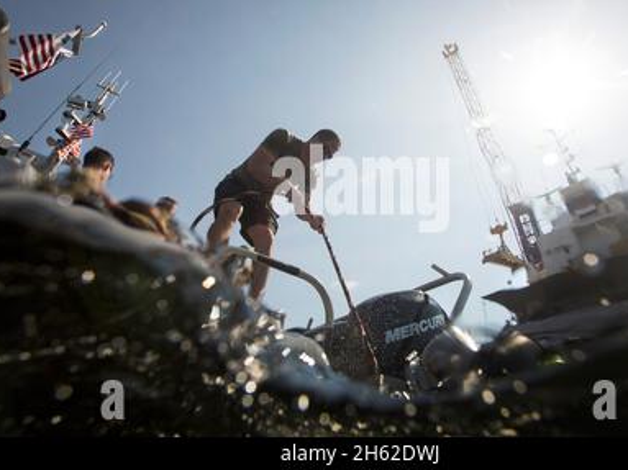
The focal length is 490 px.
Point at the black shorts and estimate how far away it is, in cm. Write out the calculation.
Location: (248, 203)
Edges: (220, 182), (277, 230)
Size in pixels = sqrt((277 - 220)**2 + (230 - 182)**2) = 75 px
Real size ~ 50.0 cm
Depth = focal length * real size / size in pixels = 490 * 50.0 / 75 = 326.7 cm
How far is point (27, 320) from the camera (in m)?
1.156
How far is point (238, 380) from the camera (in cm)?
134.4
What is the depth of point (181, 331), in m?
1.242
